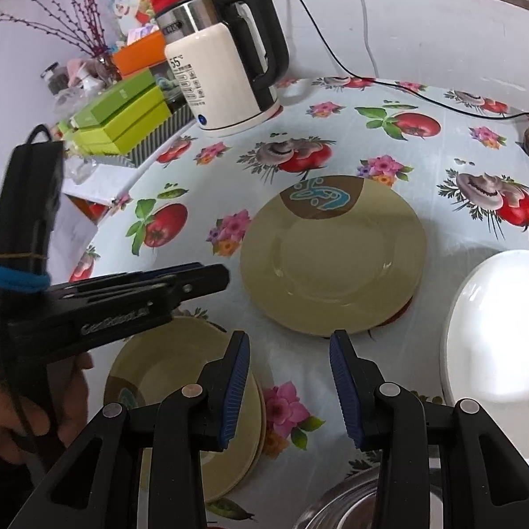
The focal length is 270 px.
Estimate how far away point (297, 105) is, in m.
0.388
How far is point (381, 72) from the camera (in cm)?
45.4
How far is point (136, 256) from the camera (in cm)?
29.1
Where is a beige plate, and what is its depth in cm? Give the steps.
Location: (332, 255)
Edges: (240, 255), (424, 255)
Span in the image = 424 − 240 = 184 px
True span ≈ 14.5 cm
Distance = focal length × true span / span in the image = 270 × 14.5 / 184 = 21.3 cm
